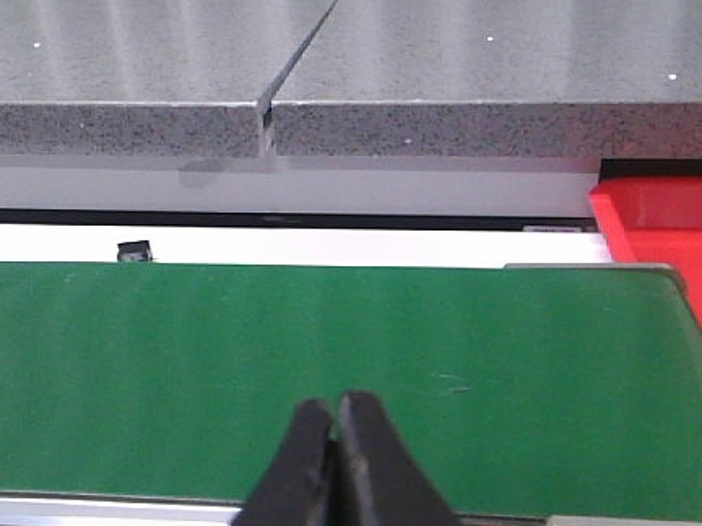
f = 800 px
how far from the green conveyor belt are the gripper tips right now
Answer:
19.4 cm
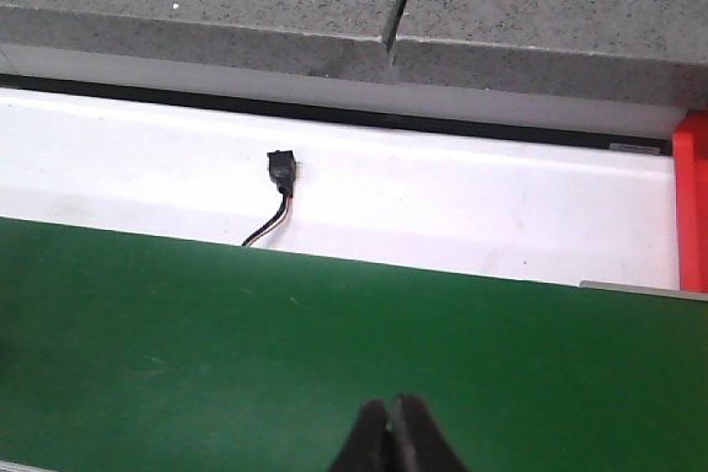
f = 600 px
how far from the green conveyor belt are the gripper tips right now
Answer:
25.1 cm
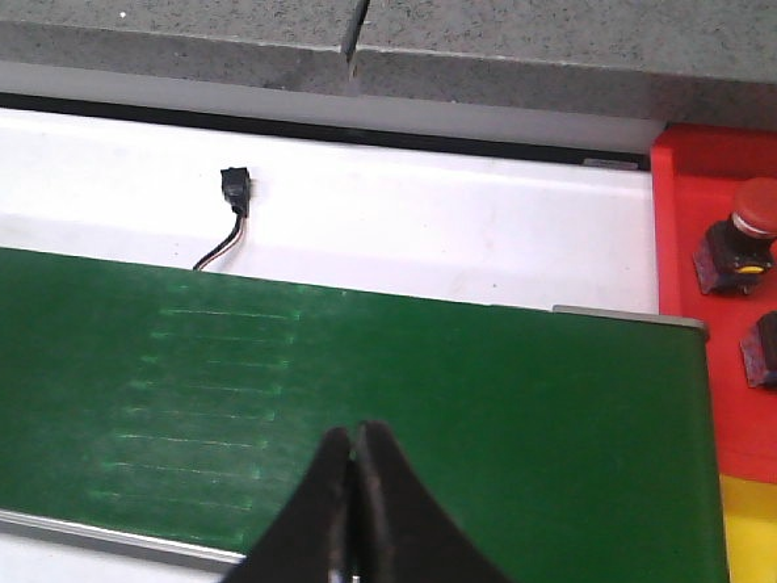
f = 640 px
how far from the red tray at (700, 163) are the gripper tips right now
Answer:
44.4 cm
